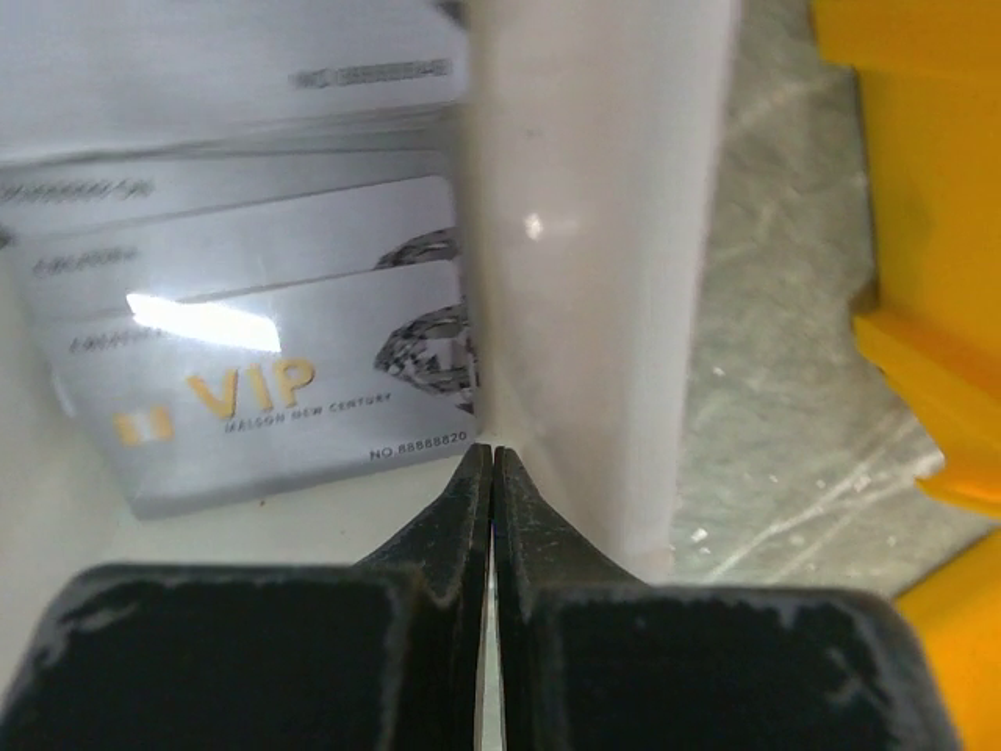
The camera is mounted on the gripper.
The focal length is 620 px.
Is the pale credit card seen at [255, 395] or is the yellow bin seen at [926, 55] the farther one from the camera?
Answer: I think the pale credit card.
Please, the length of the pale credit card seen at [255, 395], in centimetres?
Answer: close to 9cm
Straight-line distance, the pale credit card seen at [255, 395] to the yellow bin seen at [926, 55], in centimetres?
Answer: That's roughly 16cm.
